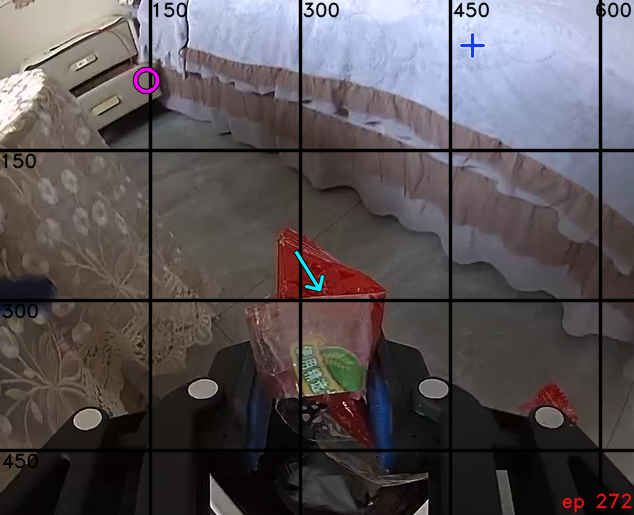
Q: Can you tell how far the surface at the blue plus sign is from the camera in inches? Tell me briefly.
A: The depth is 16.7 in.
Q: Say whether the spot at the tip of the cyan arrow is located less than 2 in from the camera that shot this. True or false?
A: False
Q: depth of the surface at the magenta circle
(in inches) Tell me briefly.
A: I'd say 47.5 in.
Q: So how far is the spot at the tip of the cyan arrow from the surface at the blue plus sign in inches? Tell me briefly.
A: Roughly 18.9 in.
